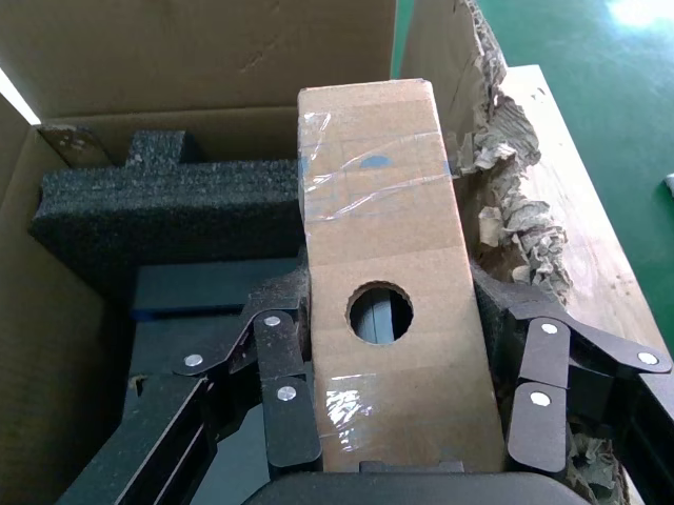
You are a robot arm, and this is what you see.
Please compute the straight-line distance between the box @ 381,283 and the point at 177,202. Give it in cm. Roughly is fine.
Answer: ~23 cm
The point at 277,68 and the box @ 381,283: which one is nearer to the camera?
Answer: the box @ 381,283
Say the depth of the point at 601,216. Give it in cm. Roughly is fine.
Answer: ~108 cm
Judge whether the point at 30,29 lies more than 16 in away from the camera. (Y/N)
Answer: N
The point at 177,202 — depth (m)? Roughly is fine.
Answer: ~0.33 m
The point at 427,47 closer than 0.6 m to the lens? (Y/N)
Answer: Y
